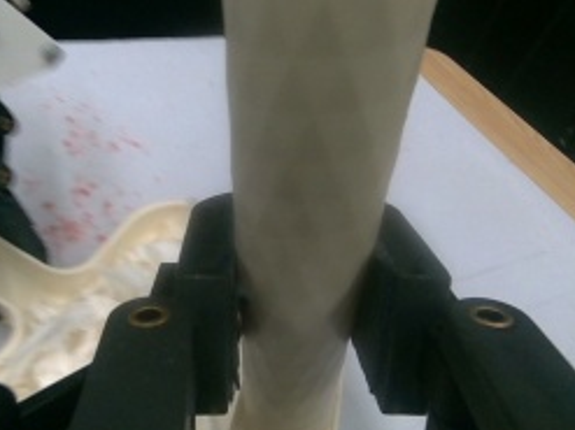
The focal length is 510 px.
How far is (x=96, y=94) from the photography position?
0.34 meters

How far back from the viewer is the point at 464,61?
4.369ft

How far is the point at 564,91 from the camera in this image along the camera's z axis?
1344 mm

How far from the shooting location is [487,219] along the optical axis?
34.6cm

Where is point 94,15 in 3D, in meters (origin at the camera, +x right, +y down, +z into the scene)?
(-0.211, -0.219, 0.539)

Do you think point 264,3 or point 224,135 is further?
point 224,135

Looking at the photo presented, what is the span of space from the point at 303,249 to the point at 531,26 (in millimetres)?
1375

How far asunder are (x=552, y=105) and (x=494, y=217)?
1.20 m

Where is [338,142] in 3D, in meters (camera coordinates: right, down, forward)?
(0.007, -0.010, 0.068)

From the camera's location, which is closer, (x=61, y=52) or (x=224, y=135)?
(x=61, y=52)

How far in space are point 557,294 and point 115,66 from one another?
0.33 m

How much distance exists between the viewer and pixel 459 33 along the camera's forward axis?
4.212 feet

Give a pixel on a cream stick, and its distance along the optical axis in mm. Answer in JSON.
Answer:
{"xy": [317, 177], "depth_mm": 71}

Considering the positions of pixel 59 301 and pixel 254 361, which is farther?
pixel 59 301

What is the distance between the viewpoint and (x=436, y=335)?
0.259 ft

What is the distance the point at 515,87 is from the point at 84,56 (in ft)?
4.11

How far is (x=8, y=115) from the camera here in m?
0.20

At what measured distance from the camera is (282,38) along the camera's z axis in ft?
0.20
